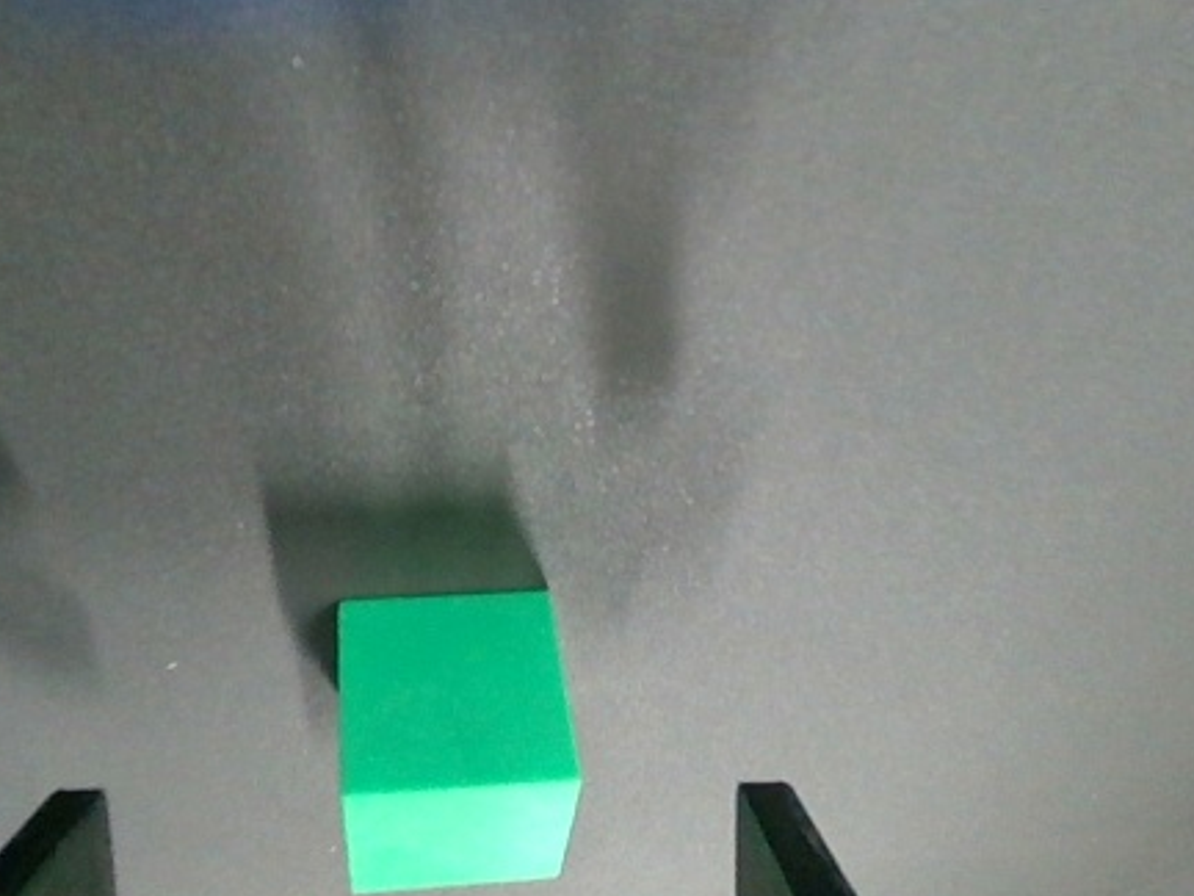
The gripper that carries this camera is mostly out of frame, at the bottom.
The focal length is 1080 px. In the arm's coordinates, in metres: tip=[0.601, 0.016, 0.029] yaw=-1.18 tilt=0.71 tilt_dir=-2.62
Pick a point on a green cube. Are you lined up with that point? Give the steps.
Green cube: at (460, 756)
Going straight down, the gripper lands at: (427, 852)
Gap right in the picture ≈ 0.006 m
Gap up in the picture ≈ 0.017 m
Picture right, in the arm's axes = (cos(yaw), sin(yaw)) = (cos(-1.18), sin(-1.18)) = (0.381, -0.925)
Picture up, in the arm's axes = (-sin(yaw), cos(yaw)) = (0.925, 0.381)
Move = gap right × picture right + gap up × picture up = 0.006 × (0.381, -0.925) + 0.017 × (0.925, 0.381) = (0.018, 0.001) m
Target = tip + move = (0.601, 0.016) + (0.018, 0.001) = (0.619, 0.017) m
Distance to move = √(0.018² + 0.001²) = 0.018 m
Lined up (within 0.02 m)? 0.018 < 0.02, so yes
